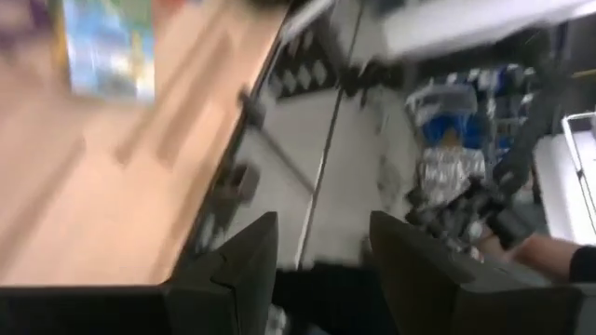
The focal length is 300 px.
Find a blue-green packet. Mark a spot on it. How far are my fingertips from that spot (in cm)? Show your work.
Where the fingertips would meet: at (328, 223), depth ≈ 11.0 cm
Blue-green packet: at (108, 24), depth ≈ 25.3 cm
Ahead = object depth - fingertip depth = 25.3 - 11.0 = 14.3 cm
Right of the fingertips ≈ -17.3 cm
Down from the fingertips ≈ -14.3 cm
Total distance = √(ahead² + right² + down²) = √(14.3² + (-17.3)² + (-14.3)²) = 26.6 cm
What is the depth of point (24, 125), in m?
0.221
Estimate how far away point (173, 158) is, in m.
0.327
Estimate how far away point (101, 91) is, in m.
0.250
